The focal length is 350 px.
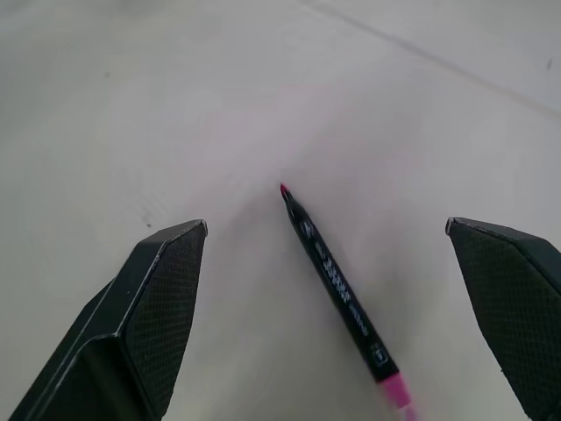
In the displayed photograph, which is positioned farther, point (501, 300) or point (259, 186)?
point (259, 186)

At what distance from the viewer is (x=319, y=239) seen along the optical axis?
0.17 metres

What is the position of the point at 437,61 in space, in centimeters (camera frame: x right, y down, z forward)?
(11.2, -10.3, 23.7)

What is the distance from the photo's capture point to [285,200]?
0.18 metres

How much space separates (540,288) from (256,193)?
0.471ft

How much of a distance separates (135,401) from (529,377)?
7.6 centimetres

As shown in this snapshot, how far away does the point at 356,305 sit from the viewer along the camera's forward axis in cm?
15.1

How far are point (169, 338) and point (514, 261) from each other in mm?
74

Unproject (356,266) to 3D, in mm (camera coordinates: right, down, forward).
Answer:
(40, 28, 172)

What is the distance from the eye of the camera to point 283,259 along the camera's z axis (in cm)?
17.5

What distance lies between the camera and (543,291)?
6.4cm

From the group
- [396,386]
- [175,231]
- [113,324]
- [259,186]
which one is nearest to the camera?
[113,324]

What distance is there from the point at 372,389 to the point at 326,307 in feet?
0.13

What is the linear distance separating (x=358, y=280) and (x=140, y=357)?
0.414 feet

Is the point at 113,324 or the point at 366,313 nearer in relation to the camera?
the point at 113,324

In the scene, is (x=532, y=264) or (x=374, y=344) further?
(x=374, y=344)

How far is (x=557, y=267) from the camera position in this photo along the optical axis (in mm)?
66

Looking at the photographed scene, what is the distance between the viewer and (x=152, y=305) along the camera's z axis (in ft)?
0.22

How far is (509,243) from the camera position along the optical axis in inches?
2.92

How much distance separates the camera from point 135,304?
61 mm

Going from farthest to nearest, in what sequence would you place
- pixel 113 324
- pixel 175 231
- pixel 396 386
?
pixel 396 386 → pixel 175 231 → pixel 113 324

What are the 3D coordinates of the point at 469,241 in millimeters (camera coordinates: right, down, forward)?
(52, 8, 91)
